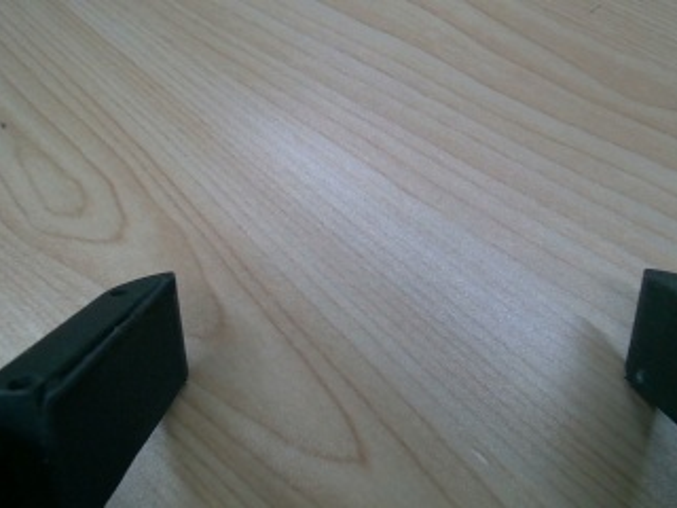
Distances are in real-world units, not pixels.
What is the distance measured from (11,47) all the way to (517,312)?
20.6 cm

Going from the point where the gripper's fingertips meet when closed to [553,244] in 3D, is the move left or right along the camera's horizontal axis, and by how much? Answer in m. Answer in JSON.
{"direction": "right", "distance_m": 0.049}

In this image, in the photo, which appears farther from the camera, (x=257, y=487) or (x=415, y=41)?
(x=415, y=41)

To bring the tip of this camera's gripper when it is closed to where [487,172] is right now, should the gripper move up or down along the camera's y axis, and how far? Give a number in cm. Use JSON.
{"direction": "up", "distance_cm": 3.3}

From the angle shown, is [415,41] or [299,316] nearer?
[299,316]

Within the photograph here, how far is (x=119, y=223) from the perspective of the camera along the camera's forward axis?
145 millimetres

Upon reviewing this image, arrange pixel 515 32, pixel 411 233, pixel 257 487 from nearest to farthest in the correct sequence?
pixel 257 487
pixel 411 233
pixel 515 32

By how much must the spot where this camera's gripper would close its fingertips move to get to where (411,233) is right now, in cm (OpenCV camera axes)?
(0.8, -1.2, 2.6)

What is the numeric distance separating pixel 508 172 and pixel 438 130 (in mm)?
27

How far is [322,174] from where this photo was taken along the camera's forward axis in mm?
148

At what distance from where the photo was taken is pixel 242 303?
0.431ft

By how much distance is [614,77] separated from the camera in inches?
6.27

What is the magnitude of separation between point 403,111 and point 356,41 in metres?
0.038

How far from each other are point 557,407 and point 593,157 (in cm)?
8.2

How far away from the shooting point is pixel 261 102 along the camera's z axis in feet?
0.531

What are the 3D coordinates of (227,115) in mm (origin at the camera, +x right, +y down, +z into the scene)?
(-38, -48, 160)

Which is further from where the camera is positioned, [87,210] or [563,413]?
[87,210]

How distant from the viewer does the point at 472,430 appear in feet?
0.374

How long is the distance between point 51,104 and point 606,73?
0.199 m

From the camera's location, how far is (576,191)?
14.0 cm

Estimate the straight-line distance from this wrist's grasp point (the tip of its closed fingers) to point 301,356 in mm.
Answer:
34

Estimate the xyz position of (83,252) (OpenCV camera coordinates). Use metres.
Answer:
(-0.076, 0.000, 0.141)

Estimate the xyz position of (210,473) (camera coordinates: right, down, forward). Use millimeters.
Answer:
(-31, 54, 114)

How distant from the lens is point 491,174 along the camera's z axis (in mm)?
145

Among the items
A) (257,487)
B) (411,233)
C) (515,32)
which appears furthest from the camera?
(515,32)

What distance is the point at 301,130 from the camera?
0.511 feet
